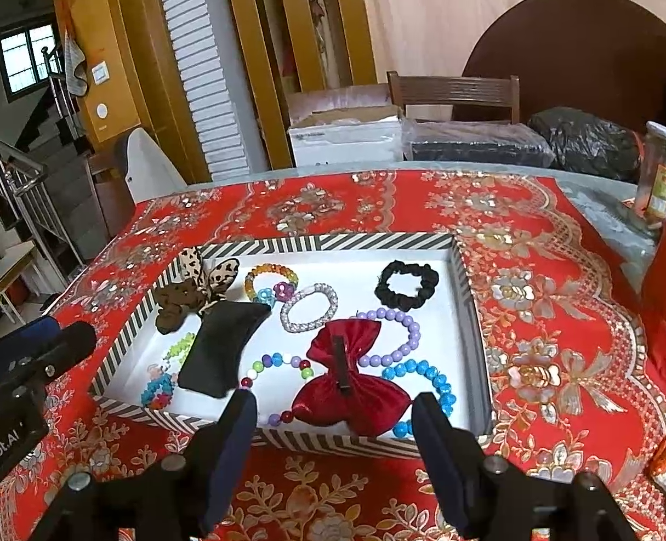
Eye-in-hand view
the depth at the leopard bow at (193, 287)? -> It's about 345 millimeters away.
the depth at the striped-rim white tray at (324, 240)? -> It's about 367 millimeters away.
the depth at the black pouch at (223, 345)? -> It's about 266 millimeters away.
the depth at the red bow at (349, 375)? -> It's about 231 millimeters away.
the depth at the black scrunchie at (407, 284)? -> It's about 335 millimeters away.
